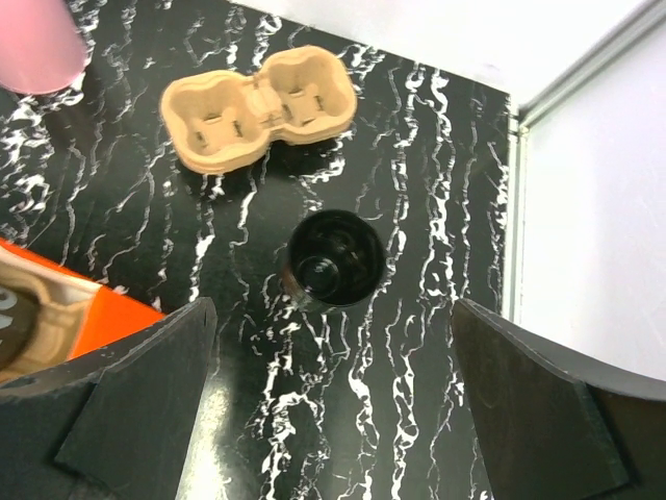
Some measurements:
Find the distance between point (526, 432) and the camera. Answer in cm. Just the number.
9.2
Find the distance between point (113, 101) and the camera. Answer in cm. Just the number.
48.1
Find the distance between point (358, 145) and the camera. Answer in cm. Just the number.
54.6
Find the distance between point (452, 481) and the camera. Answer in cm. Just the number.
46.6
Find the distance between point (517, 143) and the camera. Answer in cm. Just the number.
61.8
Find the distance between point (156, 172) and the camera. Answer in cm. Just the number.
47.3
